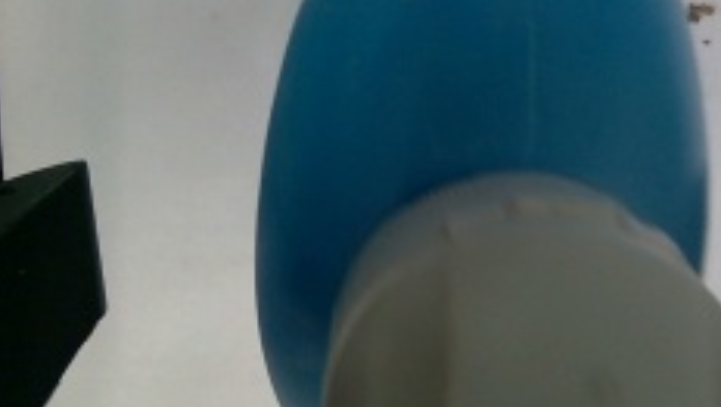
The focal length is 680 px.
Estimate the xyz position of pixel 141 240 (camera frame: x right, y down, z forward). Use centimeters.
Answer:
(-8.0, 1.3, 24.9)

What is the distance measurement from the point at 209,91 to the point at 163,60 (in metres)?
0.019

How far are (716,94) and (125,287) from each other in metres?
0.223

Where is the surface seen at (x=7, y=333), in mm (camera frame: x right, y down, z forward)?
(-39, 14, 76)

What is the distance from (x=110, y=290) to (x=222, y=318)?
0.140 feet

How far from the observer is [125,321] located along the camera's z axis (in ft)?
0.848

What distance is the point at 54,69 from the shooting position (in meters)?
0.231

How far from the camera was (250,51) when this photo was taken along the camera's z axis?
0.750ft

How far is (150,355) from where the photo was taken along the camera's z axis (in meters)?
0.263

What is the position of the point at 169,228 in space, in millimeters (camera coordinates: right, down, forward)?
(-70, 9, 248)

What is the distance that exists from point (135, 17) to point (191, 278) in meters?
0.096

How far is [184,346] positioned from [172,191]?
61 mm

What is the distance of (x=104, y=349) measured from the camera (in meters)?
0.262

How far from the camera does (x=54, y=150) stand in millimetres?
239

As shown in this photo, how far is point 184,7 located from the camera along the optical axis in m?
0.224

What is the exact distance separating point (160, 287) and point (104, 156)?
2.07 inches

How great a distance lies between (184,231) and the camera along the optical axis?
0.248 meters

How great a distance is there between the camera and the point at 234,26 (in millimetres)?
226
